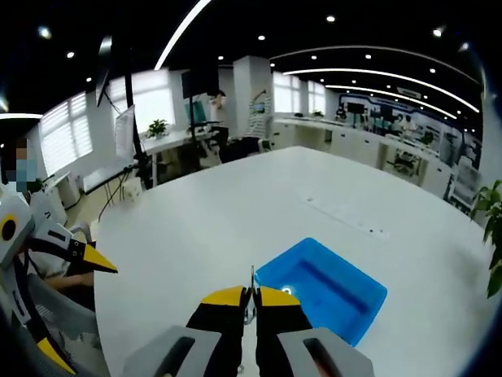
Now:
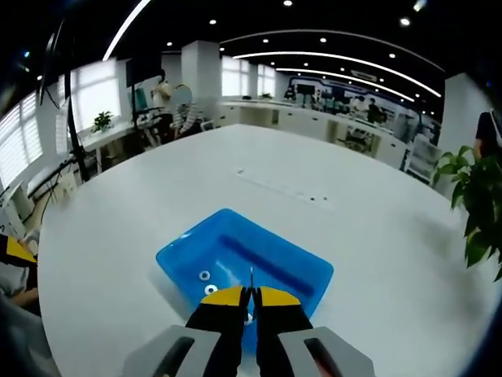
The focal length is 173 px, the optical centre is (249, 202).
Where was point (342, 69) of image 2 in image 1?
[388, 86]
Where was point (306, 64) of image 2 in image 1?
[354, 81]
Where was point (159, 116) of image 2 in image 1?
[216, 129]
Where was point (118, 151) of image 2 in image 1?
[173, 159]
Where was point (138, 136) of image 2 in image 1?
[195, 146]
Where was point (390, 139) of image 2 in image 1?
[436, 163]
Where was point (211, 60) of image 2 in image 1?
[262, 76]
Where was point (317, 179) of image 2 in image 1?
[374, 211]
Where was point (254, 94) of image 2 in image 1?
[305, 111]
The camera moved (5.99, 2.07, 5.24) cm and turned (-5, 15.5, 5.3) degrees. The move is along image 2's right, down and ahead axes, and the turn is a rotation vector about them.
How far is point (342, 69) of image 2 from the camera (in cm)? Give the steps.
Same point in image 1: (388, 86)
Lens distortion: too large to triangulate
Estimated depth ≈ 334.6 cm
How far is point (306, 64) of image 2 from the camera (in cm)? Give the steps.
Same point in image 1: (354, 81)
Lens distortion: too large to triangulate
Estimated depth ≈ 392.8 cm
